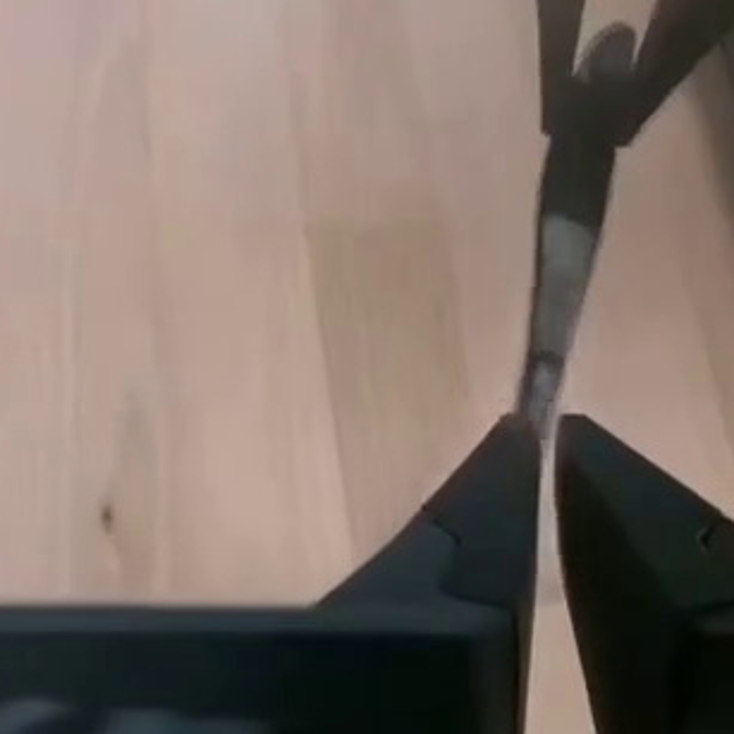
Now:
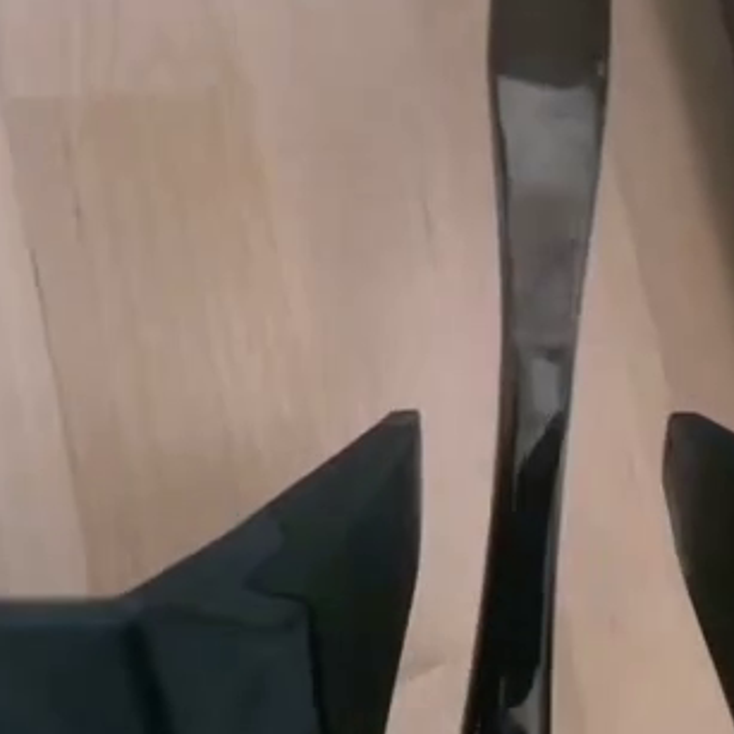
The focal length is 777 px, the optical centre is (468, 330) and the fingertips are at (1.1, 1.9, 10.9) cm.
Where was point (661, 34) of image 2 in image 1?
[710, 157]
